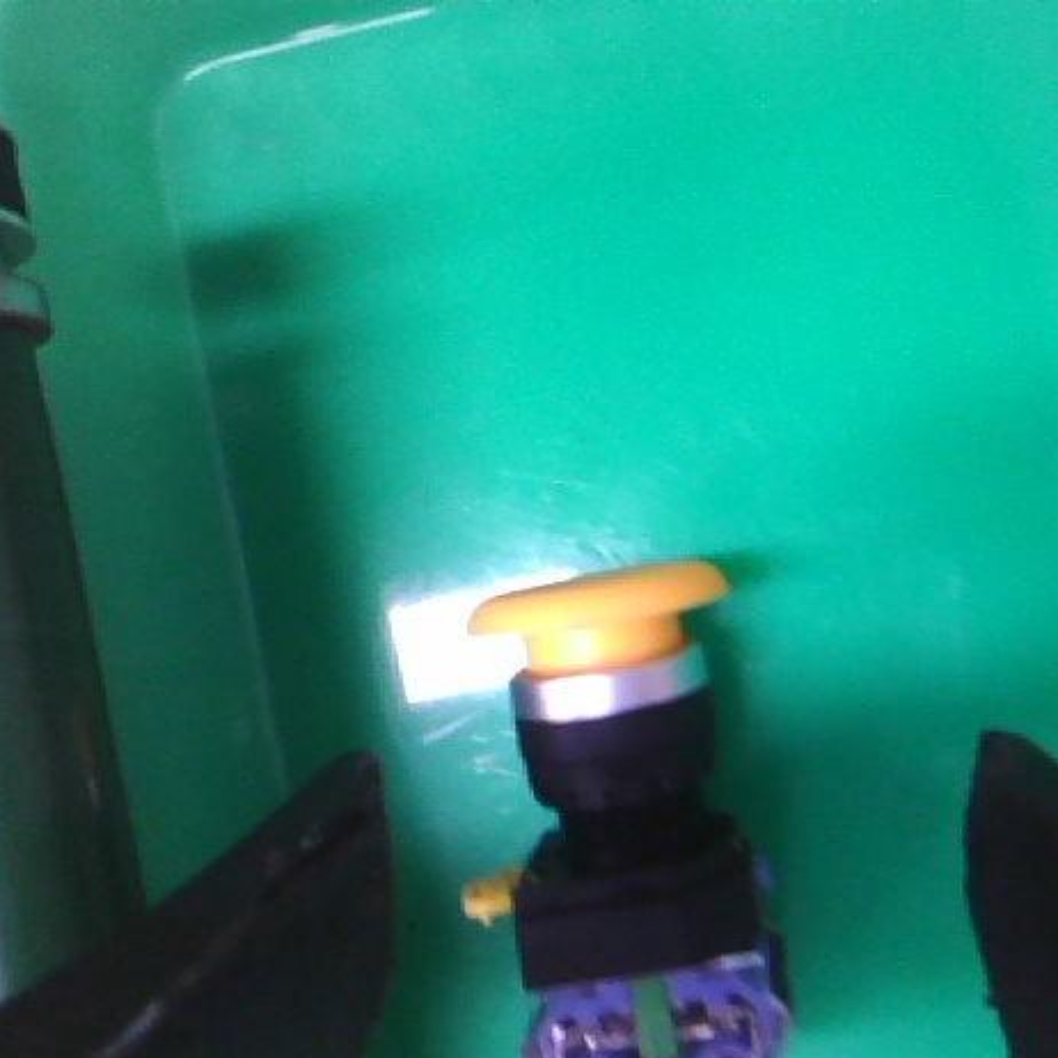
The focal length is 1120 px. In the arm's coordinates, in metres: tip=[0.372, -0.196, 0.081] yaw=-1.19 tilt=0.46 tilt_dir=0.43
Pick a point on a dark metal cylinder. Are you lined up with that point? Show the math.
Dark metal cylinder: pixel (3, 573)
Where the gripper would land: (704, 781)
Gap right in the image: about -0.078 m
Gap up in the image: about 0.029 m
Image right, in the arm's axes = (cos(yaw), sin(yaw)) = (cos(-1.19), sin(-1.19)) = (0.372, -0.928)
Image up, in the arm's axes = (-sin(yaw), cos(yaw)) = (0.928, 0.372)
Move = gap right * image right + gap up * image up = -0.078 * (0.372, -0.928) + 0.029 * (0.928, 0.372) = (-0.002, 0.083) m
Goal = tip + move = (0.372, -0.196) + (-0.002, 0.083) = (0.370, -0.113) m
Length of the move = sqrt((-0.002)^2 + 0.083^2) = 0.083 m
Lined up (within 0.02 m)? 0.083 >= 0.02, so no
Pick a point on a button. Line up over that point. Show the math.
Button: pixel (626, 779)
Where the gripper would land: (704, 781)
Gap right in the image: about -0.011 m
Gap up in the image: about 0.001 m
Image right, in the arm's axes = (cos(yaw), sin(yaw)) = (cos(-1.19), sin(-1.19)) = (0.372, -0.928)
Image up, in the arm's axes = (-sin(yaw), cos(yaw)) = (0.928, 0.372)
Move = gap right * image right + gap up * image up = -0.011 * (0.372, -0.928) + 0.001 * (0.928, 0.372) = (-0.003, 0.011) m
Goal = tip + move = (0.372, -0.196) + (-0.003, 0.011) = (0.369, -0.185) m
Length of the move = sqrt((-0.003)^2 + 0.011^2) = 0.011 m
Lined up to begin with (within 0.02 m)? 0.011 < 0.02, so yes
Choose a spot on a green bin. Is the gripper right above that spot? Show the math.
Green bin: pixel (976, 344)
Where the gripper would land: (704, 781)
Gap right in the image: about 0.046 m
Gap up in the image: about 0.068 m
Image right, in the arm's axes = (cos(yaw), sin(yaw)) = (cos(-1.19), sin(-1.19)) = (0.372, -0.928)
Image up, in the arm's axes = (-sin(yaw), cos(yaw)) = (0.928, 0.372)
Move = gap right * image right + gap up * image up = 0.046 * (0.372, -0.928) + 0.068 * (0.928, 0.372) = (0.080, -0.017) m
Goal = tip + move = (0.372, -0.196) + (0.080, -0.017) = (0.452, -0.213) m
Length of the move = sqrt(0.080^2 + (-0.017)^2) = 0.082 m
Lined up (within 0.02 m)? 0.082 >= 0.02, so no
